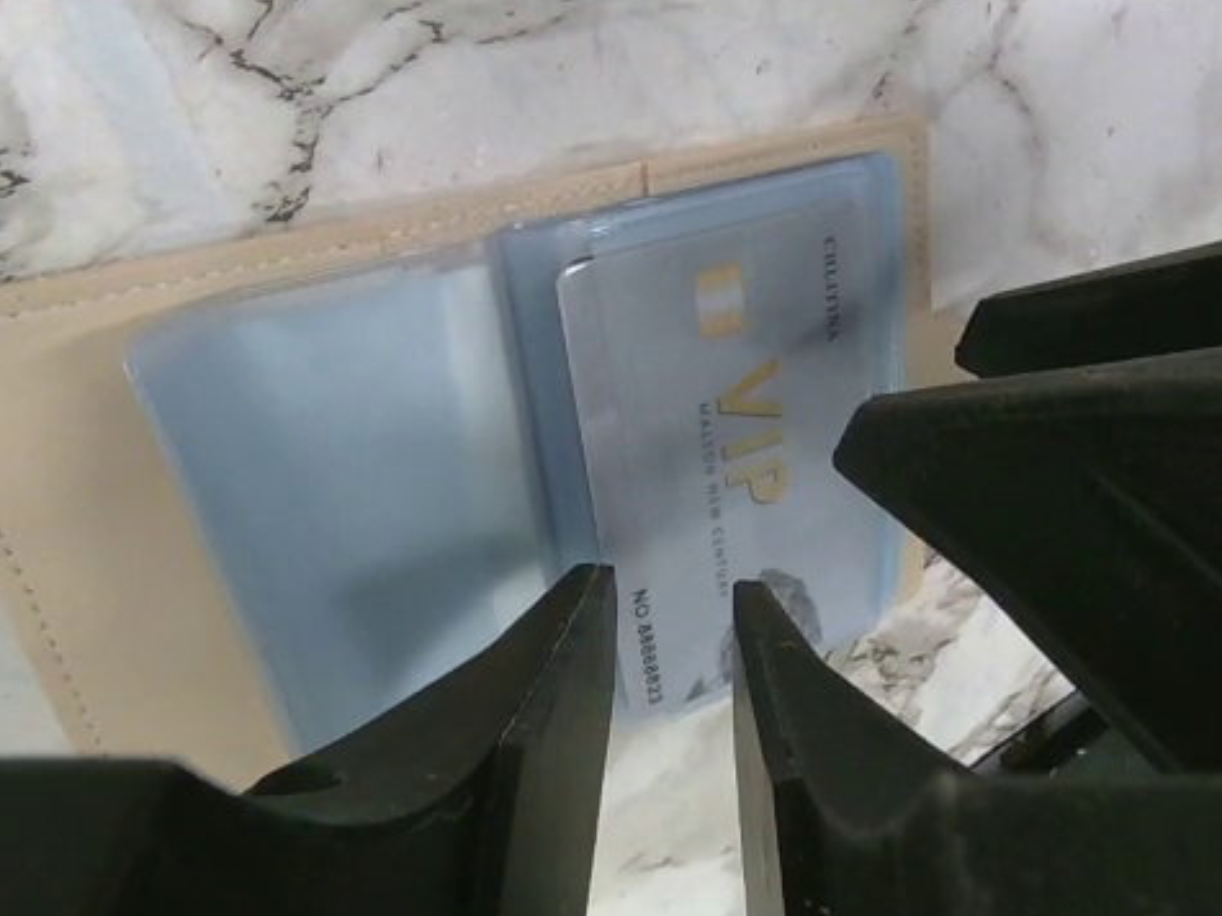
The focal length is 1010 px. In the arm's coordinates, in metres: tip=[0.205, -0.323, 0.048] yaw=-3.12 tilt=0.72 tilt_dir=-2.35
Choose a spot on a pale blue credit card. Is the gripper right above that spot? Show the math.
Pale blue credit card: at (731, 338)
Where the gripper would land: (594, 545)
Error right in the picture ~ 0.025 m
Error up in the picture ~ 0.032 m
Picture right, in the arm's axes = (cos(yaw), sin(yaw)) = (cos(-3.12), sin(-3.12)) = (-1.000, -0.022)
Picture up, in the arm's axes = (-sin(yaw), cos(yaw)) = (0.022, -1.000)
Move = error right * picture right + error up * picture up = 0.025 * (-1.000, -0.022) + 0.032 * (0.022, -1.000) = (-0.024, -0.033) m
Goal = tip + move = (0.205, -0.323) + (-0.024, -0.033) = (0.181, -0.356) m
Distance to move = sqrt((-0.024)**2 + (-0.033)**2) = 0.041 m
Lined up (within 0.02 m)? 0.041 >= 0.02, so no
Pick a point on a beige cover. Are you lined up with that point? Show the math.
Beige cover: at (11, 382)
Where the gripper would land: (594, 545)
Error right in the picture ~ -0.074 m
Error up in the picture ~ 0.038 m
Picture right, in the arm's axes = (cos(yaw), sin(yaw)) = (cos(-3.12), sin(-3.12)) = (-1.000, -0.022)
Picture up, in the arm's axes = (-sin(yaw), cos(yaw)) = (0.022, -1.000)
Move = error right * picture right + error up * picture up = -0.074 * (-1.000, -0.022) + 0.038 * (0.022, -1.000) = (0.075, -0.036) m
Goal = tip + move = (0.205, -0.323) + (0.075, -0.036) = (0.280, -0.359) m
Distance to move = sqrt(0.075**2 + (-0.036)**2) = 0.083 m
Lined up (within 0.02 m)? 0.083 >= 0.02, so no
